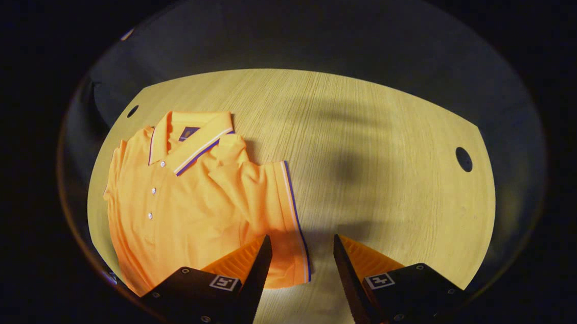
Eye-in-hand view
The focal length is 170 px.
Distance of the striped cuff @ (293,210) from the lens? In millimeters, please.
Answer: 172
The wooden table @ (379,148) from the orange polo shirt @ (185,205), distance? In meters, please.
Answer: 0.273
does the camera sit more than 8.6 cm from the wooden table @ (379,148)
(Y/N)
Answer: Y
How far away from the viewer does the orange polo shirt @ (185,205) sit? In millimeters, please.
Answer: 177
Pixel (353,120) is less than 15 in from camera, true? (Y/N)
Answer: Y
